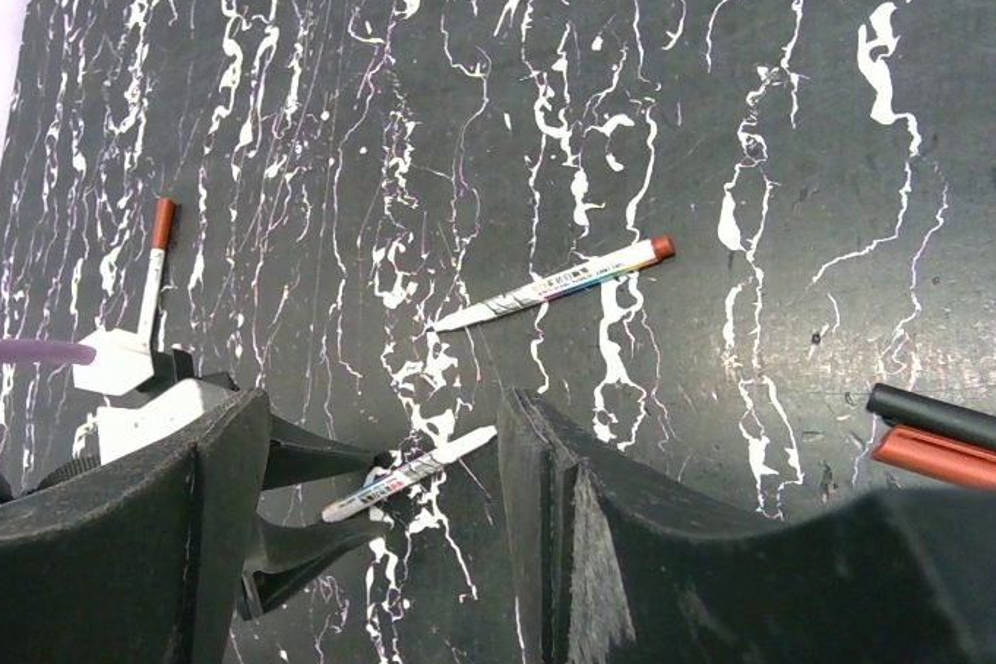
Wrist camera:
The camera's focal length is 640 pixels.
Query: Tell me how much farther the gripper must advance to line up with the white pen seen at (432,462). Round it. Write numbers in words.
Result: eight centimetres
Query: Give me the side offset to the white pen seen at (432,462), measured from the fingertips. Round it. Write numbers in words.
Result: right: two centimetres
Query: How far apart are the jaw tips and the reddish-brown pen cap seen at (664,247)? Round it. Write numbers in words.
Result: nineteen centimetres
